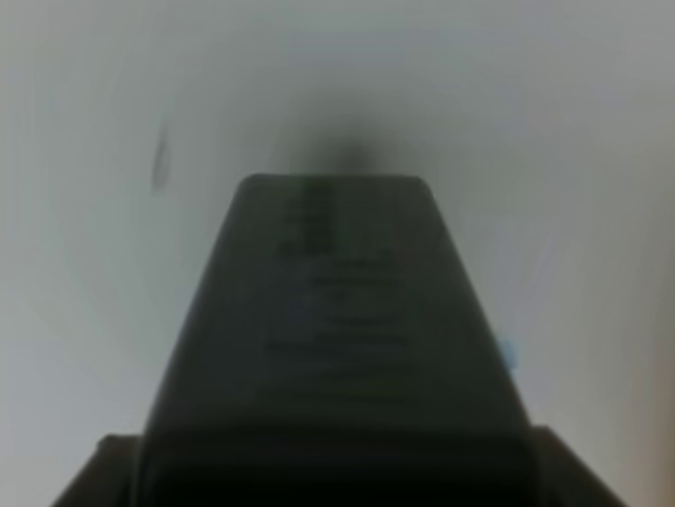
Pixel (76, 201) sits 0.198 meters from the camera.
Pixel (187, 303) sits 0.205 meters from the camera.
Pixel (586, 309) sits 0.208 meters from the camera.
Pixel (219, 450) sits 0.090 meters from the camera.
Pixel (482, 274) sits 0.205 meters from the camera.
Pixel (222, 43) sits 0.189 meters from the camera.
